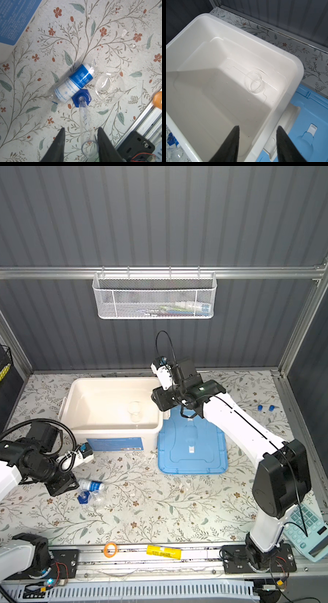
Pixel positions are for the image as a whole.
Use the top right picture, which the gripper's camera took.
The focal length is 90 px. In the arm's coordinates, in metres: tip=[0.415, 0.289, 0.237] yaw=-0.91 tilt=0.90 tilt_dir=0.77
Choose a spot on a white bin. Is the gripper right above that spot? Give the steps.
White bin: pixel (294, 60)
Going straight down, the gripper lands at: (261, 127)
Gap right in the image ≈ 0.066 m
Gap up in the image ≈ 0.108 m
Image right, in the arm's axes = (cos(yaw), sin(yaw)) = (cos(-0.91), sin(-0.91)) = (0.614, -0.790)
Image up, in the arm's axes = (-sin(yaw), cos(yaw)) = (0.790, 0.614)
Move = gap right * image right + gap up * image up = 0.066 * (0.614, -0.790) + 0.108 * (0.790, 0.614) = (0.126, 0.014) m
Target = tip + move = (0.415, 0.289) + (0.126, 0.014) = (0.541, 0.303) m
Distance to move = sqrt(0.126^2 + 0.014^2) = 0.127 m
Lined up (within 0.02 m)? 0.127 >= 0.02, so no
